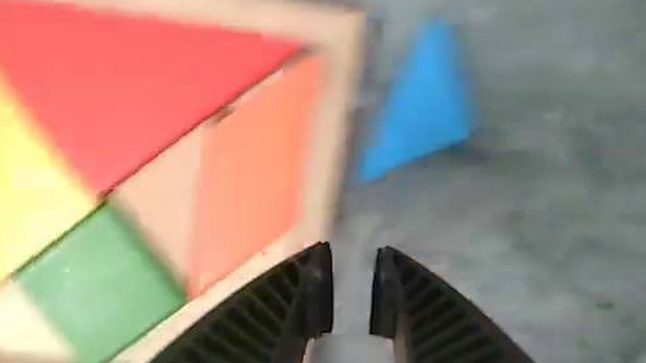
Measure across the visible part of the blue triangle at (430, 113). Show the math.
Actual size ≈ 2.4 cm
Edge pixels: (389, 94), (470, 132)
Size in the image = √((470 - 389)² + (132 - 94)²) = 89 px
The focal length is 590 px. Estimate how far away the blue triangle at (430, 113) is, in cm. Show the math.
Distance = focal length × actual size / size in the image = 590 × 2.4 / 89 = 15.9 cm
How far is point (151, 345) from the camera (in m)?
0.174
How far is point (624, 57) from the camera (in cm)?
16.4
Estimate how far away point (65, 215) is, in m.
0.166
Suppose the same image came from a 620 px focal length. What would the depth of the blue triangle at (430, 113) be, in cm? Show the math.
Distance = focal length × actual size / size in the image = 620 × 2.4 / 89 = 16.7 cm
